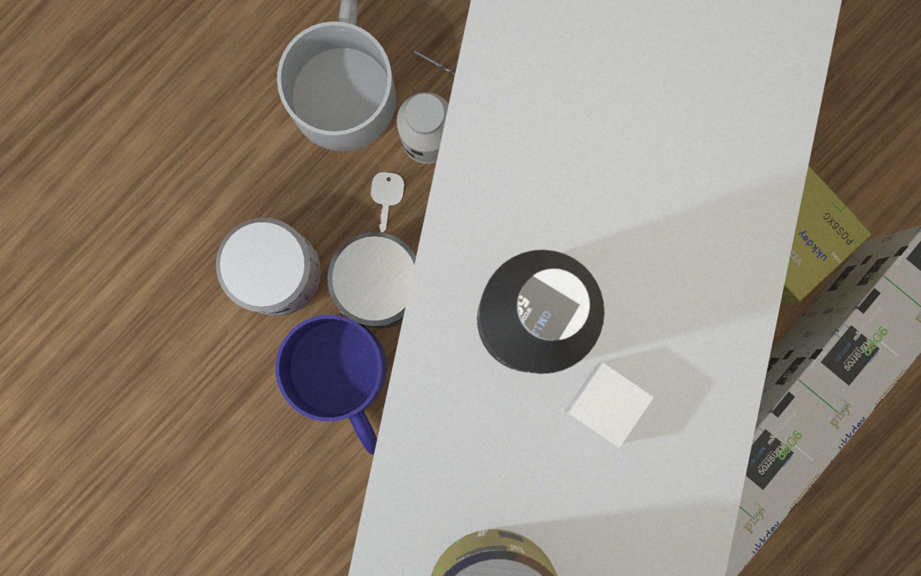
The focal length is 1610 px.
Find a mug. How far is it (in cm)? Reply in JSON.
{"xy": [337, 83], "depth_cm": 137.3}
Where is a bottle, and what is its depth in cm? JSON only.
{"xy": [422, 126], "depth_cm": 124.1}
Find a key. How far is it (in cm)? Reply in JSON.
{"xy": [386, 193], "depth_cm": 137.0}
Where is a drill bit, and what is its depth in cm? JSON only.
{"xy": [432, 61], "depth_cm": 137.5}
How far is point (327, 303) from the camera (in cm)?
136.8
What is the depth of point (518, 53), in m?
0.919
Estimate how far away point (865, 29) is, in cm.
138.0
